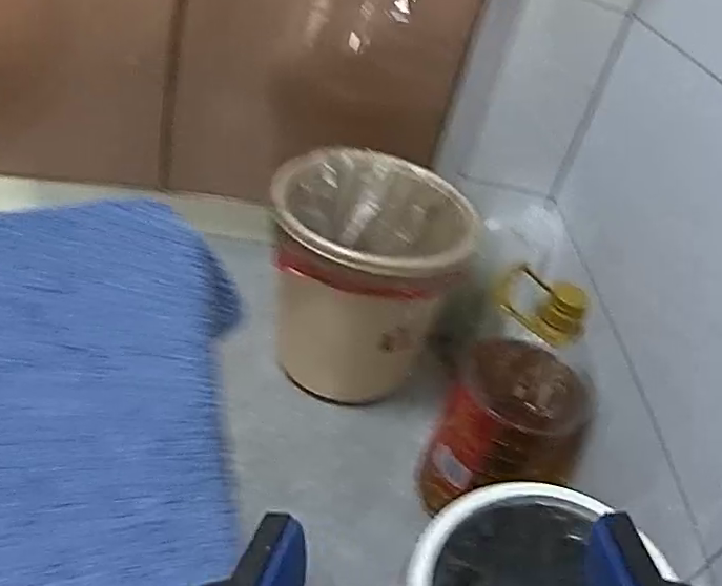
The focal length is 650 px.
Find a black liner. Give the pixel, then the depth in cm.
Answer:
(457, 542), 52.4 cm

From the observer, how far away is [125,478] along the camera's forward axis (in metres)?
0.251

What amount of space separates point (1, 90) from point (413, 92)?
0.718 meters

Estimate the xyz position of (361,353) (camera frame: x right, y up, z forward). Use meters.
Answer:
(0.000, -0.080, 0.856)

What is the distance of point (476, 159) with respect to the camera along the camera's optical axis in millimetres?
892

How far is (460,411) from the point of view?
0.712m

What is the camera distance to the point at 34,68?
0.951 m

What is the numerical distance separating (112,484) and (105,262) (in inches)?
5.83

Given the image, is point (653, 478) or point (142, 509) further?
point (653, 478)

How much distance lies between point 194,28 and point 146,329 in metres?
0.769

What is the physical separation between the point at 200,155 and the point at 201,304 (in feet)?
2.606

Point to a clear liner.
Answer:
(368,279)

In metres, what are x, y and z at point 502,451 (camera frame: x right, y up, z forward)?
(0.156, -0.175, 0.689)

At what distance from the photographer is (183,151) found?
42.22 inches

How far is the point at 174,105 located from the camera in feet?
3.338

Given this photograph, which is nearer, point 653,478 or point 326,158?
point 653,478

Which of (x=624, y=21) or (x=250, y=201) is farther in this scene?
(x=250, y=201)

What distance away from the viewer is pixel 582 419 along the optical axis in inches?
27.32

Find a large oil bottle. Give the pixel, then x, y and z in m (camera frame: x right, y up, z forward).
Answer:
[508, 415], at (0.157, -0.131, 0.672)

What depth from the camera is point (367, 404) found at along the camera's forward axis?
3.095ft
